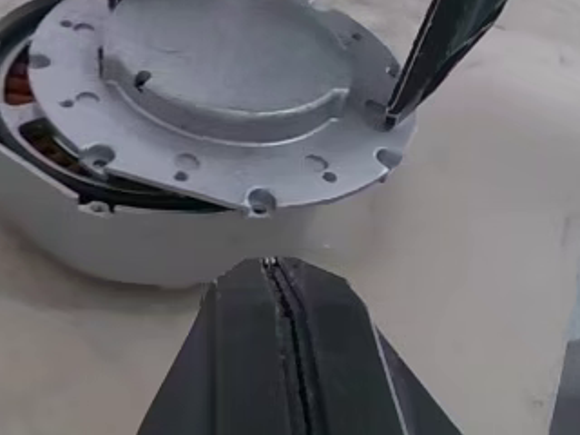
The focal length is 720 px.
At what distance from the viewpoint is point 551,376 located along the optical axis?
17.7 centimetres

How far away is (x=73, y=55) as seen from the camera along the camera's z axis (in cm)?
17.2

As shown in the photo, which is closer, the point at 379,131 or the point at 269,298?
the point at 269,298

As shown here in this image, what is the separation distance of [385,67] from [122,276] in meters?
0.091

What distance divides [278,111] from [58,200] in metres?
0.053

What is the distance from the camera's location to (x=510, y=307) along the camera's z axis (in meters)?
0.188

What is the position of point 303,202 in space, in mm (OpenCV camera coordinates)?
(3, -3, 157)

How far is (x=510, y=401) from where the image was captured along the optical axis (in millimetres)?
169

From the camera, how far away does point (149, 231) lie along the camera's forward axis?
0.505ft

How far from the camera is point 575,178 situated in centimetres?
23.0

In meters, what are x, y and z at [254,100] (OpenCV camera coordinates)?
(-0.008, -0.027, 0.164)

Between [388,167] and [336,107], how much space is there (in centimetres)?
1.9

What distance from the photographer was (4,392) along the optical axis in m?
0.144

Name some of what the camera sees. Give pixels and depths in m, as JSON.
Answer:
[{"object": "lid", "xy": [222, 86], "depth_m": 0.164}, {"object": "housing", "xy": [58, 211], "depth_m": 0.154}]

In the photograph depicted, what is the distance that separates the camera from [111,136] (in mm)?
156

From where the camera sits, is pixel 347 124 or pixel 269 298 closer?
pixel 269 298

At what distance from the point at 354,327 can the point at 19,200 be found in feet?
0.365
